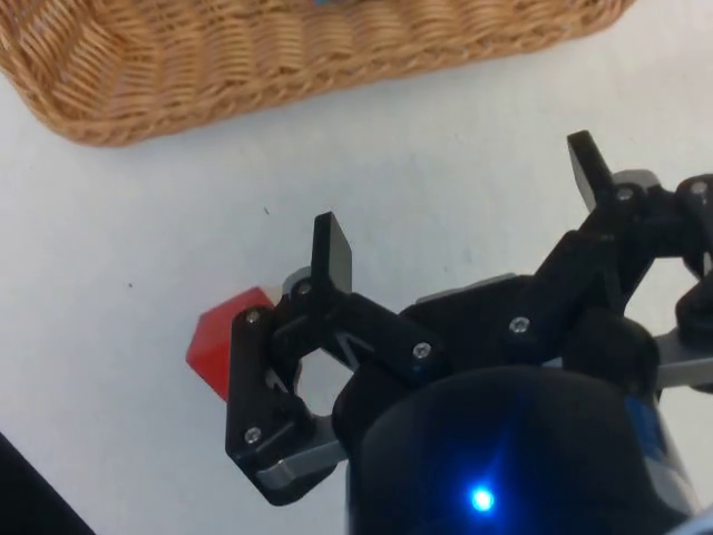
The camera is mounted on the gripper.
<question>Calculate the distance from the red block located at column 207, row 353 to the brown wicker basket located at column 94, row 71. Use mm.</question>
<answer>roughly 178 mm</answer>
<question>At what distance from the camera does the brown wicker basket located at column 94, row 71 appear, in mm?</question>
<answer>The depth is 348 mm.</answer>
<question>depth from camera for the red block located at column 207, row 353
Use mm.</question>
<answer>Approximately 430 mm.</answer>
